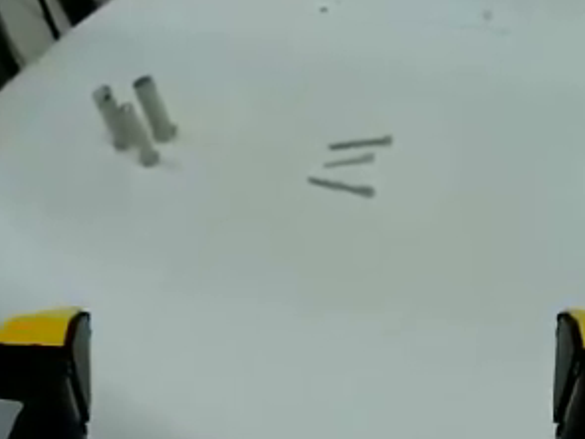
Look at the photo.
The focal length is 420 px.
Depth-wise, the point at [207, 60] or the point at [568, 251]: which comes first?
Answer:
point at [568, 251]
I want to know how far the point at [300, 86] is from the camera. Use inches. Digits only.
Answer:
16.3
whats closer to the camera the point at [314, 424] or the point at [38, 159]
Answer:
point at [314, 424]
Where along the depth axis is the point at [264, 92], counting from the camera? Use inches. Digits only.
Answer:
16.4
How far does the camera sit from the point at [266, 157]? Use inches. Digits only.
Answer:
14.0
